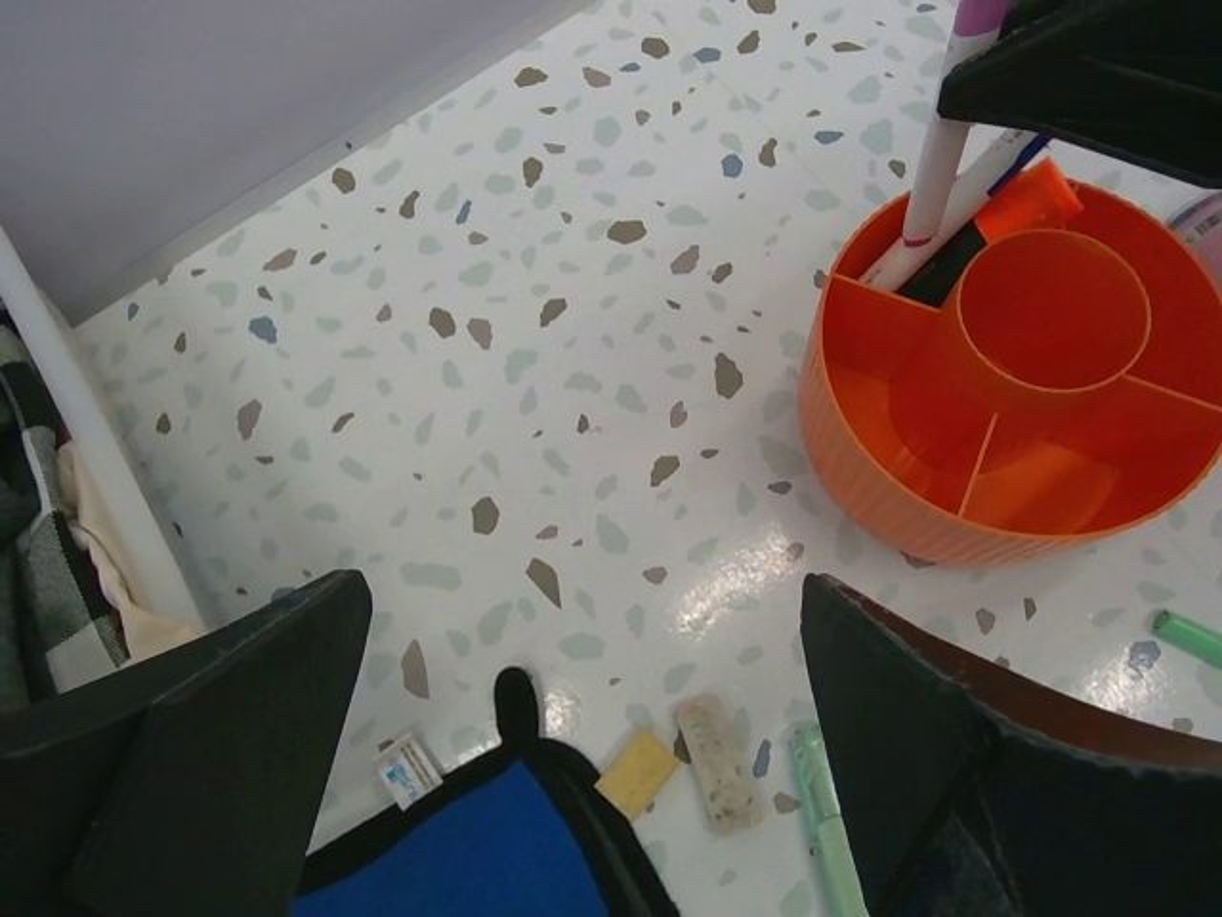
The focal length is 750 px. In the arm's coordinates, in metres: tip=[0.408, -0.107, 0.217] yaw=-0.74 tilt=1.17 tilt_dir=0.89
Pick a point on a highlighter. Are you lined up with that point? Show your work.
Highlighter: at (1037, 201)
Where the gripper would land if it went straight down: (657, 660)
Error right in the image ≈ 0.154 m
Error up in the image ≈ 0.158 m
Image right, in the arm's axes = (cos(yaw), sin(yaw)) = (cos(-0.74), sin(-0.74)) = (0.738, -0.674)
Image up, in the arm's axes = (-sin(yaw), cos(yaw)) = (0.674, 0.738)
Move = error right × image right + error up × image up = 0.154 × (0.738, -0.674) + 0.158 × (0.674, 0.738) = (0.220, 0.013) m
Goal = tip + move = (0.408, -0.107) + (0.220, 0.013) = (0.628, -0.094) m
Length of the move = √(0.220² + 0.013²) = 0.220 m
Lined up (within 0.02 m)? 0.220 ≥ 0.02, so no
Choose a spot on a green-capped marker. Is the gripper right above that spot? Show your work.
Green-capped marker: at (1186, 635)
Where the gripper would land if it went straight down: (657, 660)
Error right in the image ≈ 0.226 m
Error up in the image ≈ 0.006 m
Image right, in the arm's axes = (cos(yaw), sin(yaw)) = (cos(-0.74), sin(-0.74)) = (0.738, -0.674)
Image up, in the arm's axes = (-sin(yaw), cos(yaw)) = (0.674, 0.738)
Move = error right × image right + error up × image up = 0.226 × (0.738, -0.674) + 0.006 × (0.674, 0.738) = (0.171, -0.148) m
Goal = tip + move = (0.408, -0.107) + (0.171, -0.148) = (0.579, -0.255) m
Length of the move = √(0.171² + (-0.148)²) = 0.226 m
Lined up (within 0.02 m)? 0.226 ≥ 0.02, so no
